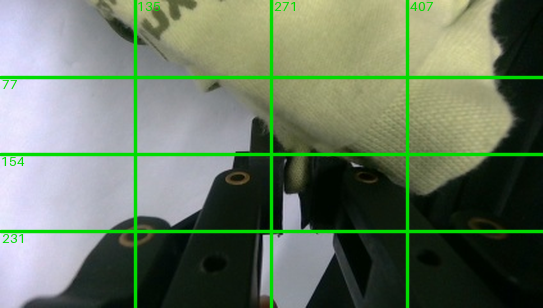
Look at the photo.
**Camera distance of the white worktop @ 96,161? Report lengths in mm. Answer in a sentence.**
It's 120 millimeters away.

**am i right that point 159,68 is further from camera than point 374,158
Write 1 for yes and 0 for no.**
1

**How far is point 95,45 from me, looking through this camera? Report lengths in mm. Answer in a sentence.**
I'd say 108 millimeters.

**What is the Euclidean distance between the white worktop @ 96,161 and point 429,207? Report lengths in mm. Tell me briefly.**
roughly 183 millimeters

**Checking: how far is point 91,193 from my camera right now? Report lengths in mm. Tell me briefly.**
Somewhere near 123 millimeters.

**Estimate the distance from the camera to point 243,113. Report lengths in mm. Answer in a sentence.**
I'd say 125 millimeters.

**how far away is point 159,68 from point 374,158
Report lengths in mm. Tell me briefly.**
Approximately 91 millimeters.

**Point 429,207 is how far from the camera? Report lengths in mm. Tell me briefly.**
171 millimeters, roughly.

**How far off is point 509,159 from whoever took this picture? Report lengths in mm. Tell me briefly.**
Depth: 160 millimeters.

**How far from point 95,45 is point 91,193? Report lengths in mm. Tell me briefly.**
Close to 63 millimeters.

